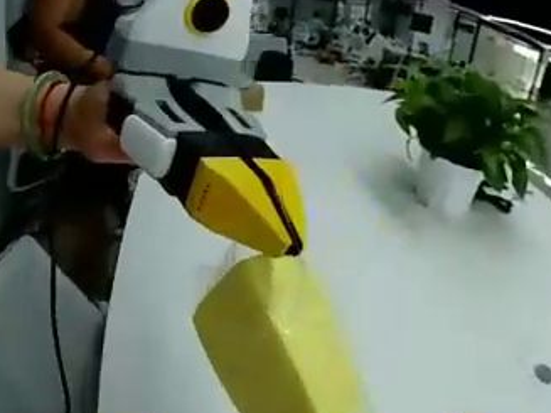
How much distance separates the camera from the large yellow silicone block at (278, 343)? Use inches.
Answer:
roughly 5.6 inches
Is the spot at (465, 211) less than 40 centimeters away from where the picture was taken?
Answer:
nope
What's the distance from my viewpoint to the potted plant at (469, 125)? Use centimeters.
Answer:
roughly 60.1 centimeters
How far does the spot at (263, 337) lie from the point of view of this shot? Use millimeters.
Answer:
roughly 149 millimeters
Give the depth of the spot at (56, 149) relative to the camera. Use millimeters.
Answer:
roughly 248 millimeters
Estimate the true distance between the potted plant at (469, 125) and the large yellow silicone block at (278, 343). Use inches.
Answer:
roughly 24.7 inches
